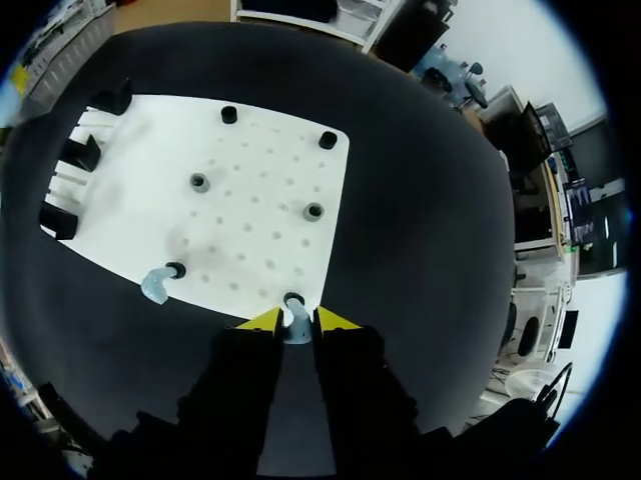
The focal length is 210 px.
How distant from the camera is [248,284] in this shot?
13.6cm

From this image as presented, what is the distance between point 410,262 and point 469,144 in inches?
9.37

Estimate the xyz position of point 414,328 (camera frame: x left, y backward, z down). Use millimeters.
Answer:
(-100, -166, 89)

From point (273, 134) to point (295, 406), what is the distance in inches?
8.77

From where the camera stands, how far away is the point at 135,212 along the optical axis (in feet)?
0.39

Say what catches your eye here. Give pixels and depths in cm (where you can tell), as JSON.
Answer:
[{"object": "board", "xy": [250, 199], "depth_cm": 14.3}, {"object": "pale blue earbud", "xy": [295, 318]}]

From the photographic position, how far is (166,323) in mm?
119

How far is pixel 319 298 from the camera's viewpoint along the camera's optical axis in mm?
147

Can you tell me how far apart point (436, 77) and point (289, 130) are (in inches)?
70.70

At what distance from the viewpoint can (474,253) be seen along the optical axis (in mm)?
202

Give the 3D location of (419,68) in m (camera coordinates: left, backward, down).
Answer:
(-1.009, -1.264, -1.486)

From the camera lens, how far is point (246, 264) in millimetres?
137

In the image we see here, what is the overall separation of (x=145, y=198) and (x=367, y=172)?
0.593ft

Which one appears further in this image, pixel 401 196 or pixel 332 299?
pixel 401 196

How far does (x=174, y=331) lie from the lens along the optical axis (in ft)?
0.39

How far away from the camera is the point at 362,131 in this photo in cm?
18.0

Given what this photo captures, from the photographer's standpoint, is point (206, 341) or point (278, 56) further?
point (278, 56)
